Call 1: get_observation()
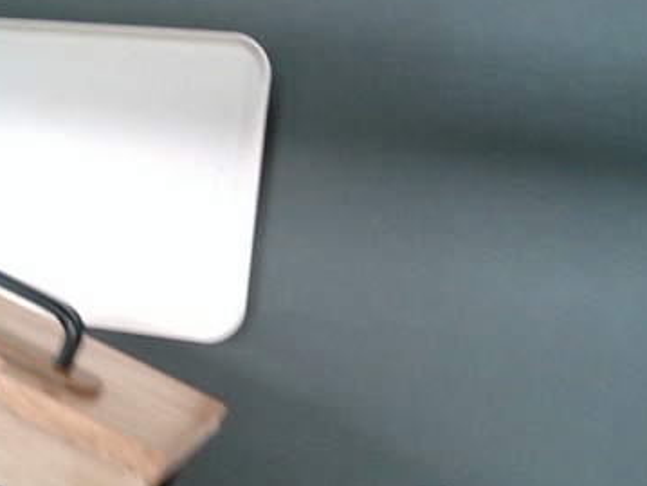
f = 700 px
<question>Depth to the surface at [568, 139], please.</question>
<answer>around 60.2 cm</answer>
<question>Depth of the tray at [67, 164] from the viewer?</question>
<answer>around 61.8 cm</answer>
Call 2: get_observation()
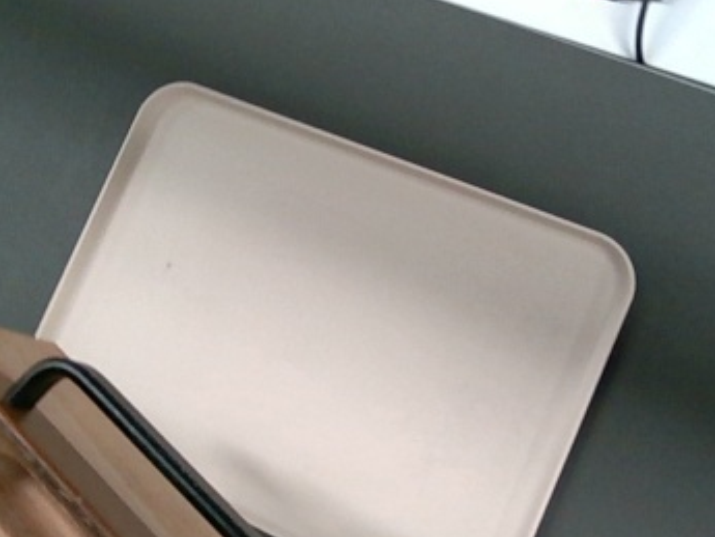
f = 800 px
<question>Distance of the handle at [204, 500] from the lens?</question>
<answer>around 27.5 cm</answer>
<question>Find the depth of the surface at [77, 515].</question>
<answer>around 26.4 cm</answer>
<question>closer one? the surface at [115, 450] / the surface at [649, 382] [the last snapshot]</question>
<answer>the surface at [115, 450]</answer>
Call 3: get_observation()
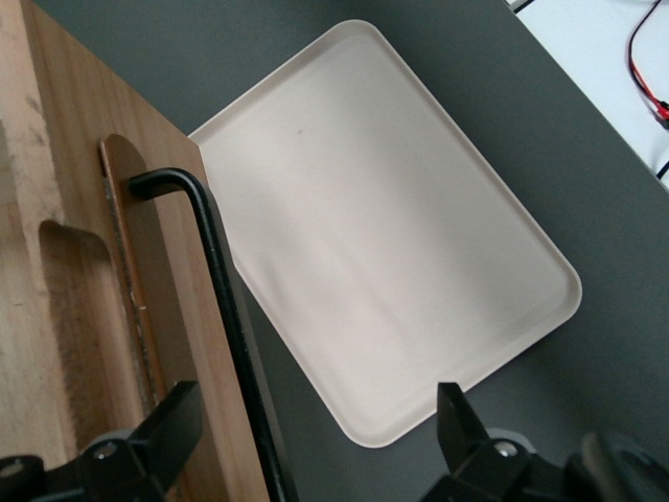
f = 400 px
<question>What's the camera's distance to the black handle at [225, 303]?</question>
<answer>around 16.8 cm</answer>
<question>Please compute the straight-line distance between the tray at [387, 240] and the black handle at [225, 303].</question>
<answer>around 26.9 cm</answer>
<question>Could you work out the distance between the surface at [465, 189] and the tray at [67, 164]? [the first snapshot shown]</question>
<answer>around 35.4 cm</answer>
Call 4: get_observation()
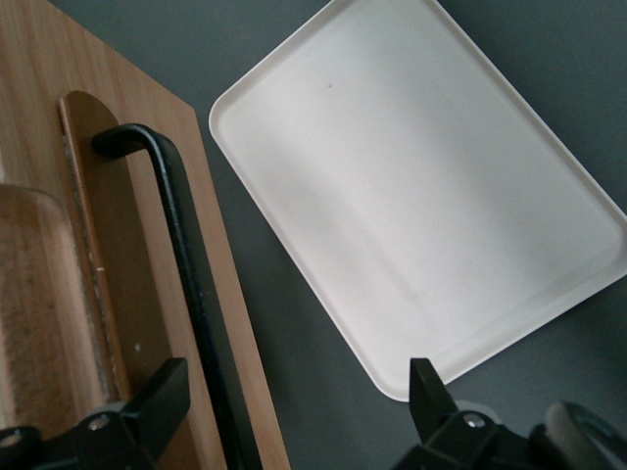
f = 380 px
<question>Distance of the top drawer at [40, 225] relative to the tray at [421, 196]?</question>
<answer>around 31.9 cm</answer>
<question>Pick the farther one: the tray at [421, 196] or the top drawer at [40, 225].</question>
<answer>the tray</answer>
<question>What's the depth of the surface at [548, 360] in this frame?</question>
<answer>around 34.2 cm</answer>
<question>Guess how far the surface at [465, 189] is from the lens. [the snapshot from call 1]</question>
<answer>around 60.4 cm</answer>
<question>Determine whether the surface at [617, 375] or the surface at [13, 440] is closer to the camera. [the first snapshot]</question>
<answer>the surface at [13, 440]</answer>
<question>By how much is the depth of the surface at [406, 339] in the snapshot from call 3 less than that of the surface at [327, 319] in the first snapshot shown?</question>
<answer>20.2 cm</answer>
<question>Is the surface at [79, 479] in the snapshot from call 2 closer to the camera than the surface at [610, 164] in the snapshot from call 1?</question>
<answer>yes</answer>
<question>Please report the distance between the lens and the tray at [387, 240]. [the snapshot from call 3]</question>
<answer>around 41.6 cm</answer>
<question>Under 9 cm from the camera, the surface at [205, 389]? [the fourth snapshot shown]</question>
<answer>no</answer>
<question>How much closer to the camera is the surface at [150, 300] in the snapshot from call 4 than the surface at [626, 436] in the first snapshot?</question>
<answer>42.6 cm</answer>
